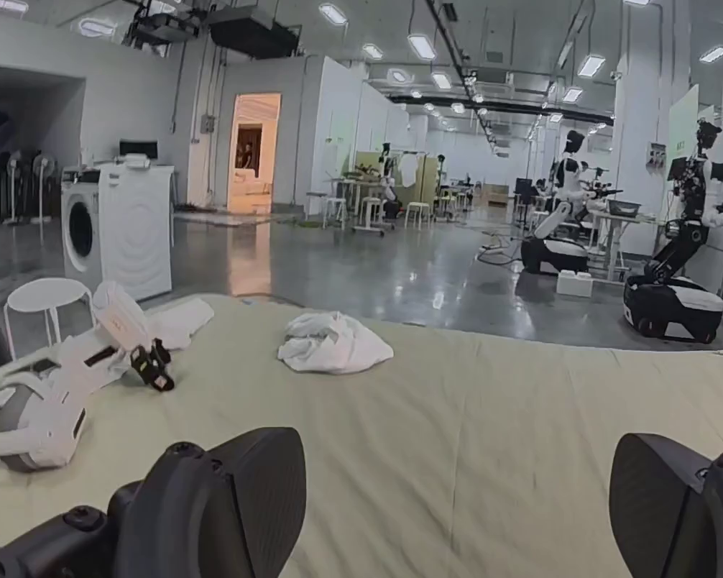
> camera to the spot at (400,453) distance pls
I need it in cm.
56.0 centimetres
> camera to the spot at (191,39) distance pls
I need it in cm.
625.1 centimetres
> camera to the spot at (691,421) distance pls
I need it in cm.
55.2 centimetres
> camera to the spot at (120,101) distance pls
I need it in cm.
577.2 centimetres
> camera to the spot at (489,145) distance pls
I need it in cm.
664.5 centimetres
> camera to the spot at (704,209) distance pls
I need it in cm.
187.8 centimetres
